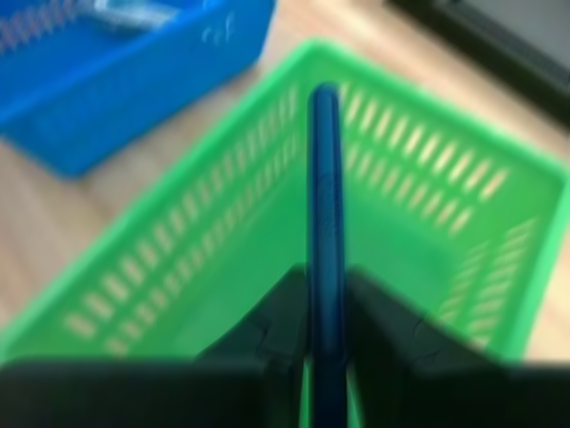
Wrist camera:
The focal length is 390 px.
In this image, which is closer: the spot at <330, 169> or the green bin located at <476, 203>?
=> Of the spot at <330, 169> and the green bin located at <476, 203>, the lower depth value goes to the spot at <330, 169>.
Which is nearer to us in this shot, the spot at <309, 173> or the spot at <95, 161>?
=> For the spot at <309, 173> versus the spot at <95, 161>, closer to the camera is the spot at <309, 173>.
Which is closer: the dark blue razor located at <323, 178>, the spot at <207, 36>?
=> Between the dark blue razor located at <323, 178> and the spot at <207, 36>, the one that comes first in depth is the dark blue razor located at <323, 178>.
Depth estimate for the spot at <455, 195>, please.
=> The camera's distance to the spot at <455, 195> comes out to 0.160 m.
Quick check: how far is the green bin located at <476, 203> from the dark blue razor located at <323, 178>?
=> The estimated distance from the dark blue razor located at <323, 178> to the green bin located at <476, 203> is 0.082 m.
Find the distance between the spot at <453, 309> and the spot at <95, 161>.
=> As the crow flies, the spot at <453, 309> to the spot at <95, 161> is 0.167 m.
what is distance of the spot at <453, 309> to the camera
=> The camera sees the spot at <453, 309> at a depth of 0.144 m.
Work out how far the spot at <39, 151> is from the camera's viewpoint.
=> The camera's distance to the spot at <39, 151> comes out to 0.155 m.
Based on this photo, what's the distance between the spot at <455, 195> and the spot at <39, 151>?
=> The spot at <455, 195> and the spot at <39, 151> are 0.170 m apart.
